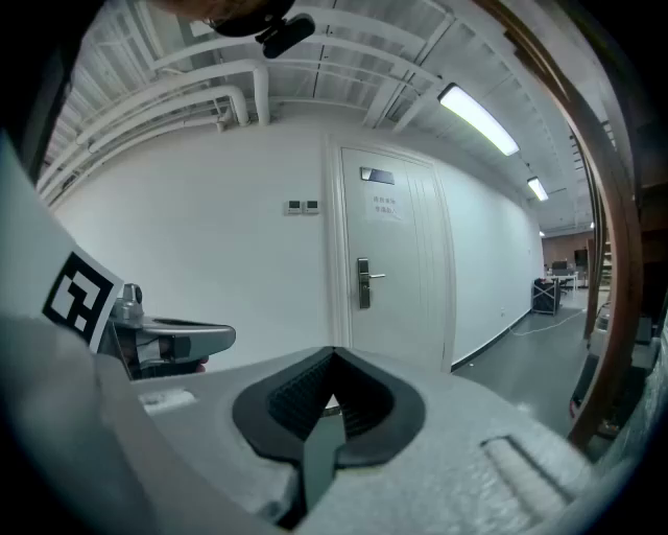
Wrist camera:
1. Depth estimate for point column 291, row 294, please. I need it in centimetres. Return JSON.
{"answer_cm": 88.7}
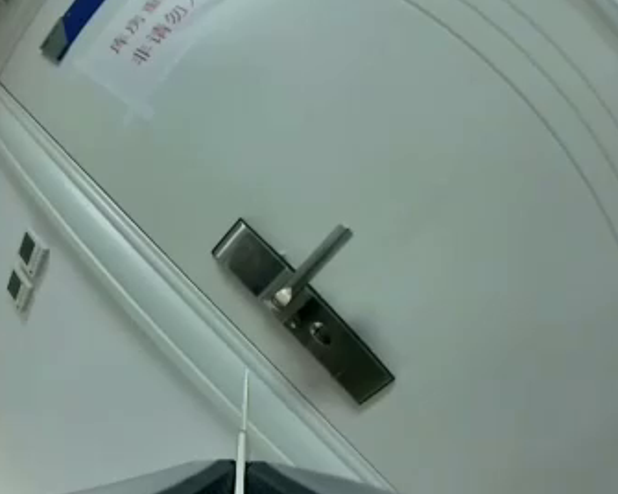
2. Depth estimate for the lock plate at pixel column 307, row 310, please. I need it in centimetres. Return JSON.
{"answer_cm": 38.5}
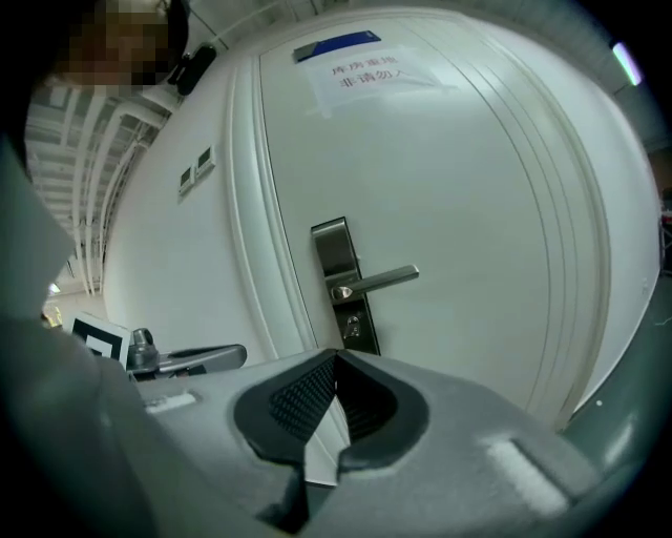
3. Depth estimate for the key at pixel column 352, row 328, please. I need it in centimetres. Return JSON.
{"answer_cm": 28.9}
